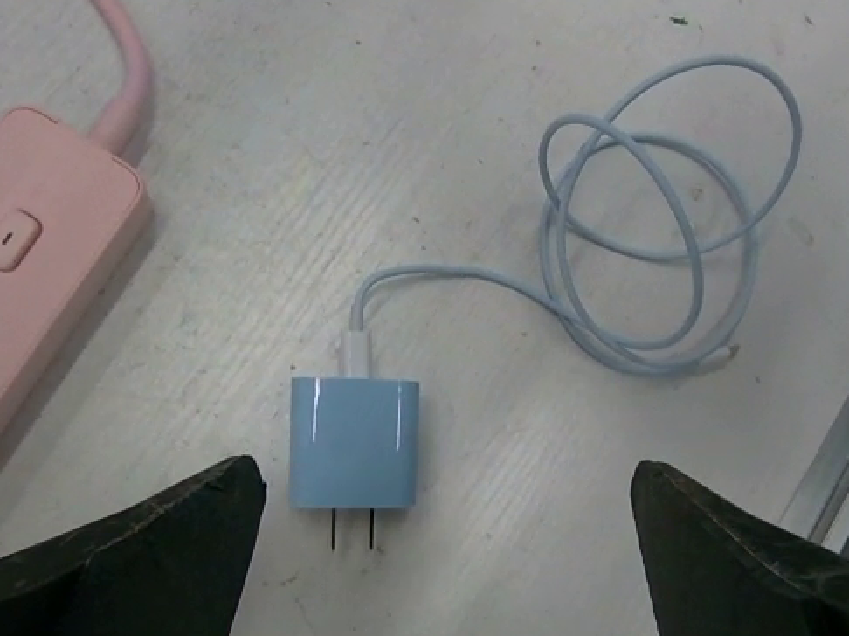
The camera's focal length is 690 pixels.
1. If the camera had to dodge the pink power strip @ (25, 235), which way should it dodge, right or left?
right
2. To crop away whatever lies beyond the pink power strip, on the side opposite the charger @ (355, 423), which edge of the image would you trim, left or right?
left
